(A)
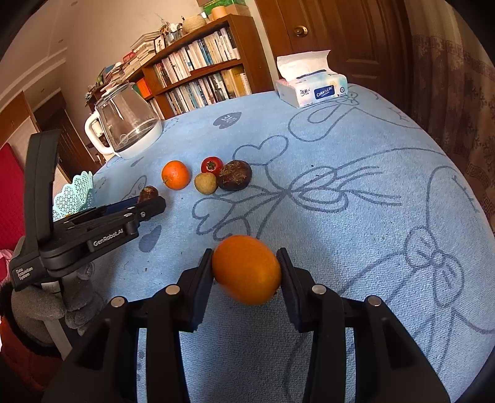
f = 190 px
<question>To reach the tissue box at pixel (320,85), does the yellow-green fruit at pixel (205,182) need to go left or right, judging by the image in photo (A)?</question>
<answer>right</answer>
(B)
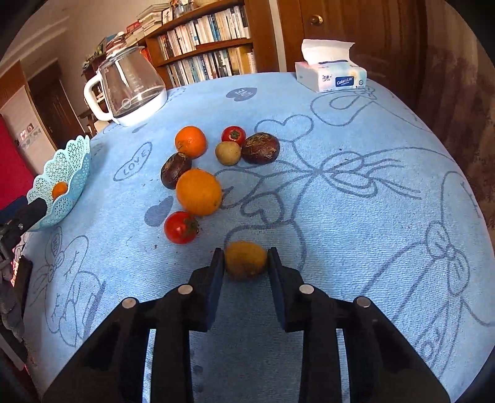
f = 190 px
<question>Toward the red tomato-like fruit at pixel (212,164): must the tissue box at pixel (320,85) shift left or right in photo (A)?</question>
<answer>left</answer>
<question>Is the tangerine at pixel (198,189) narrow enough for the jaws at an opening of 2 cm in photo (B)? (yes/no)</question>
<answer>No</answer>
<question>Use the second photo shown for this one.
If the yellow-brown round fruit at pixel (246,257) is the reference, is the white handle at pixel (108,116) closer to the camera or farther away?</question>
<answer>farther</answer>
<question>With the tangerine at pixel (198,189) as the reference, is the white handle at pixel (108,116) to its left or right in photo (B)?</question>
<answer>left</answer>
